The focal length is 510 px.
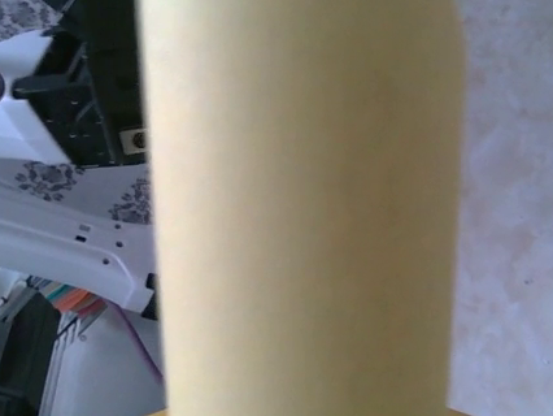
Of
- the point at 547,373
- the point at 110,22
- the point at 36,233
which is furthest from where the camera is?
the point at 36,233

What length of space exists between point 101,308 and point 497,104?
658 mm

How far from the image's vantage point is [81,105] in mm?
259

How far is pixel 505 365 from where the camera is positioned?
0.329 m

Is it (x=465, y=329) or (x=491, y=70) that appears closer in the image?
(x=465, y=329)

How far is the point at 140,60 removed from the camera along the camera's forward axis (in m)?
0.156

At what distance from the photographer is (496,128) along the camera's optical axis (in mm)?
440

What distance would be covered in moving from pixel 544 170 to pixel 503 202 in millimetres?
38

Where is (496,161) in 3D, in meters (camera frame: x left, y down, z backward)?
(-0.186, -0.039, -0.421)

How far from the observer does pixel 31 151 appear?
288 mm

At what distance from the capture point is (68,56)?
0.280 meters

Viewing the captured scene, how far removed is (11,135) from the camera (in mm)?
281

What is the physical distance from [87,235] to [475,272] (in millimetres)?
306

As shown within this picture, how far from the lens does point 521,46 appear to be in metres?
0.467

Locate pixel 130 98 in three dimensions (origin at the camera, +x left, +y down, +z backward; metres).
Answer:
(0.046, -0.035, -0.165)

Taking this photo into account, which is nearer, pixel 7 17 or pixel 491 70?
pixel 491 70

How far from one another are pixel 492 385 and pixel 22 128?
1.063 ft

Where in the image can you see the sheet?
(305, 230)
